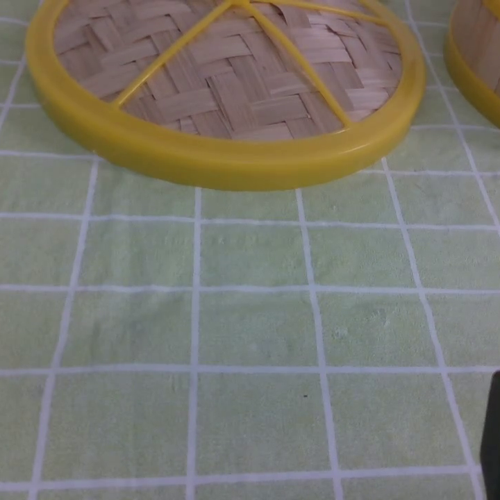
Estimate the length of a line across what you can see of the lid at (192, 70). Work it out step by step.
Real size ≈ 17.6 cm
Edges: (67, 70), (401, 70)
Apparent size = 401 − 67 = 334 px
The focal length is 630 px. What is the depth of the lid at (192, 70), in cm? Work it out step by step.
Distance from the camera = focal length × real size ÷ apparent size = 630 × 17.6 ÷ 334 = 33.2 cm
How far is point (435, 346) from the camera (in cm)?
25.0
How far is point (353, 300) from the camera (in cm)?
26.0
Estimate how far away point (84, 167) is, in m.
0.291
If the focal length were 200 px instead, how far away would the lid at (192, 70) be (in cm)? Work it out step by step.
Distance from the camera = focal length × real size ÷ apparent size = 200 × 17.6 ÷ 334 = 10.5 cm
